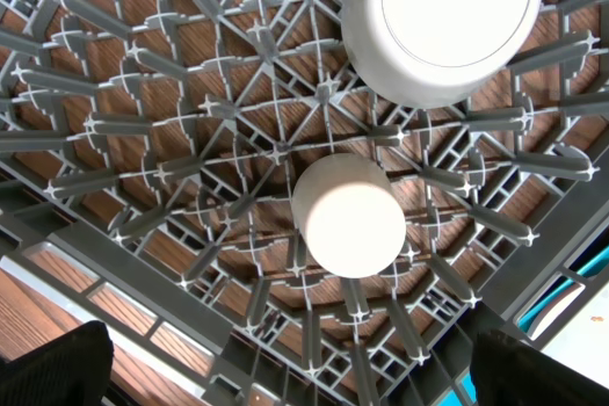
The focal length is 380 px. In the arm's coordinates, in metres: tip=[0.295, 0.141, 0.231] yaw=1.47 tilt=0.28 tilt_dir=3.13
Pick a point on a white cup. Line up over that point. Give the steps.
White cup: at (429, 46)
Going straight down, the gripper lands at: (297, 226)
Gap right in the image ≈ 0.074 m
Gap up in the image ≈ 0.104 m
Image right, in the arm's axes = (cos(yaw), sin(yaw)) = (cos(1.47), sin(1.47)) = (0.101, 0.995)
Image up, in the arm's axes = (-sin(yaw), cos(yaw)) = (-0.995, 0.101)
Move = gap right × image right + gap up × image up = 0.074 × (0.101, 0.995) + 0.104 × (-0.995, 0.101) = (-0.096, 0.084) m
Goal = tip + move = (0.295, 0.141) + (-0.096, 0.084) = (0.199, 0.225) m
Length of the move = √((-0.096)² + 0.084²) = 0.128 m
Lined up before the move (within 0.02 m)? 0.128 ≥ 0.02, so no
